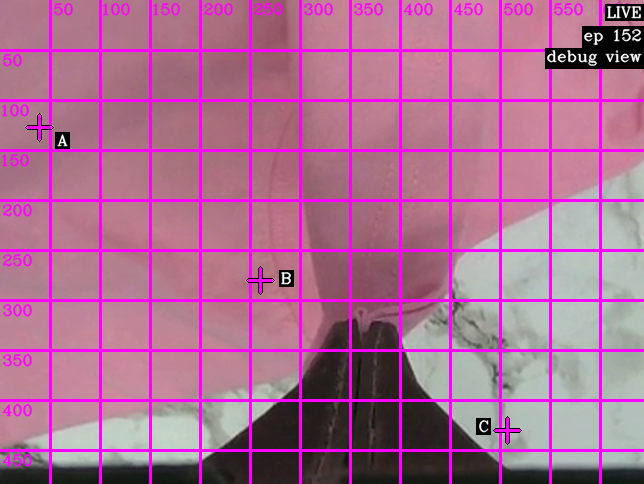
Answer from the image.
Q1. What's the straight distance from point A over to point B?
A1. In the real scene, point A and point B are separated by 84 millimetres, point to point.

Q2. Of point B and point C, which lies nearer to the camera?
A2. Between point C and point B, the nearer to the camera turns out to be point B.

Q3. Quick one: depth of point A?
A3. Relative to the camera, point A sits at a depth of 224 millimetres.

